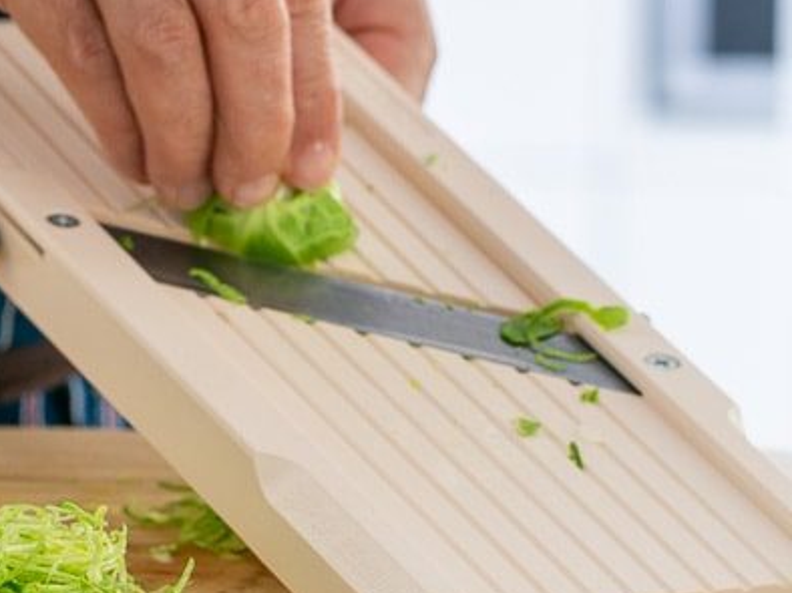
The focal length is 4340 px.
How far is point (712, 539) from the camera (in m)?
0.886
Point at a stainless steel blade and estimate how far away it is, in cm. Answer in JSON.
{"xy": [362, 306], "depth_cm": 95.4}
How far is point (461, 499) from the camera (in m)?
0.884
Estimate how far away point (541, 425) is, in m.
0.919
